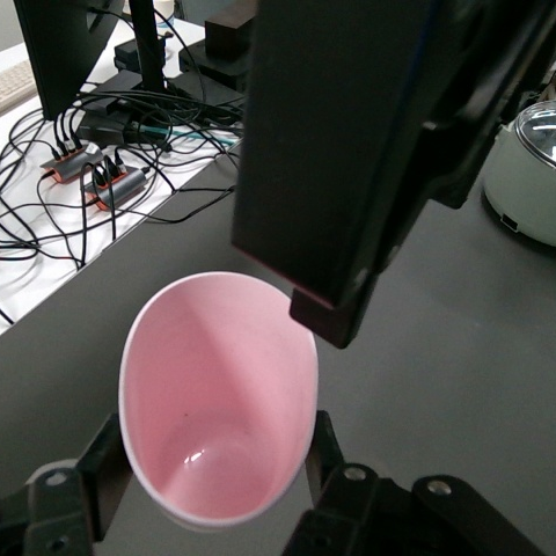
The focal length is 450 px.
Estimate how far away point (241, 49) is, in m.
1.003
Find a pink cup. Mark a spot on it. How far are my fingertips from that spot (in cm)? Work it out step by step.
Where the fingertips would meet: at (219, 452), depth ≈ 16.4 cm
Pink cup: at (217, 396), depth ≈ 20.7 cm
Forward = object depth − fingertip depth = 20.7 − 16.4 = 4.3 cm
Right of the fingertips ≈ -0.4 cm
Down from the fingertips ≈ -1.0 cm
Total distance = √(forward² + right² + down²) = √(4.3² + (-0.4)² + (-1.0)²) = 4.4 cm
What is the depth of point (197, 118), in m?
0.890
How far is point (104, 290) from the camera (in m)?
0.639
